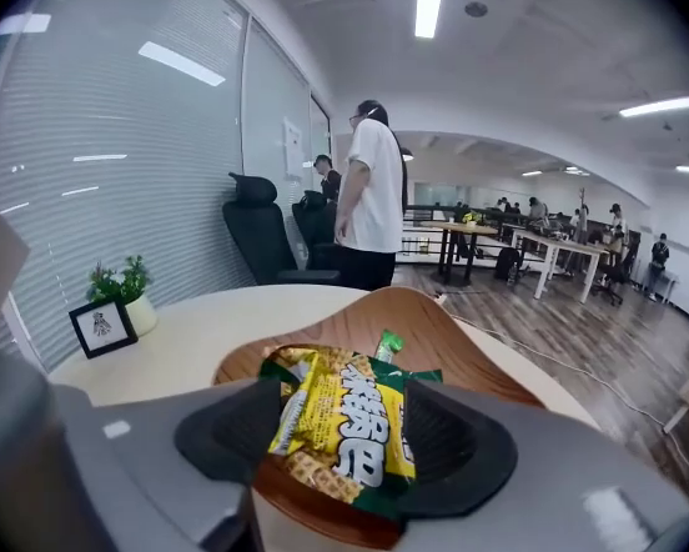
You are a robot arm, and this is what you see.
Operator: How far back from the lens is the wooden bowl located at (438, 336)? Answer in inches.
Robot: Looks like 7.9 inches.
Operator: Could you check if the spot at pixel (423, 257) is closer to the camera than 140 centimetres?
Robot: no
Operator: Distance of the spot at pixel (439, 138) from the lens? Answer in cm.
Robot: 251.5 centimetres.
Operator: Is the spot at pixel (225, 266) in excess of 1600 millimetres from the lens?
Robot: no
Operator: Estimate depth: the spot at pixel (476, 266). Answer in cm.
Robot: About 283.1 centimetres from the camera.
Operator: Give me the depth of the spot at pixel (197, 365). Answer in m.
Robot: Roughly 0.233 metres from the viewpoint.
